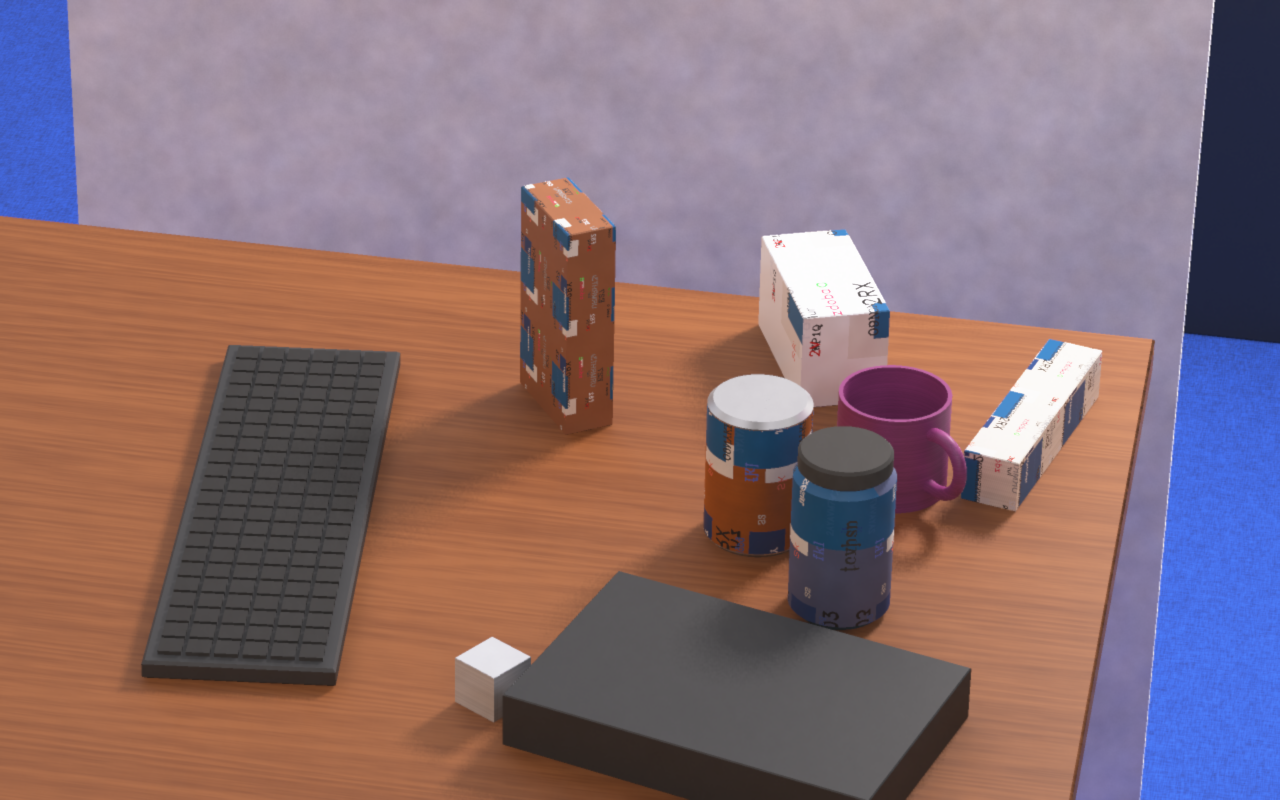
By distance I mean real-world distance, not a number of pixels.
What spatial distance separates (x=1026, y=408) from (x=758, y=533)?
247 millimetres

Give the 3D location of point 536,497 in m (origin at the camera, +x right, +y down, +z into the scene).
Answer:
(-0.074, 0.070, 3.128)

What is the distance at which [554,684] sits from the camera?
2849 millimetres

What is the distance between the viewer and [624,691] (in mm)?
2844

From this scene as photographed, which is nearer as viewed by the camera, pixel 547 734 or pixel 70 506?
pixel 547 734

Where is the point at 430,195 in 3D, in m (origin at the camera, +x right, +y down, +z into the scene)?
(-0.179, -0.175, 3.739)

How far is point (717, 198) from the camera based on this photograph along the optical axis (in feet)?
12.10

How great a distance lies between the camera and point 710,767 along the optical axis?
2.79m

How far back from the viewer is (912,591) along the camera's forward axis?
3.03 metres

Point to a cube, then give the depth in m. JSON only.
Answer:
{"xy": [488, 676], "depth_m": 2.866}

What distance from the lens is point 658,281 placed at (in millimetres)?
3739

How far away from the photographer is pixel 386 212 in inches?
147.86

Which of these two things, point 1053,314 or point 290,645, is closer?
point 290,645

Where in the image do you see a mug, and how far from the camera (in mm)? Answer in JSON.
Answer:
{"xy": [908, 428], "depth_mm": 3084}

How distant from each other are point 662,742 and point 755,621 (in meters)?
0.15

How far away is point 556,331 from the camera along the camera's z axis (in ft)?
10.43

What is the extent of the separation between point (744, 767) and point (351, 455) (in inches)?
19.62

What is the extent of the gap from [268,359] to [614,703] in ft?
1.81
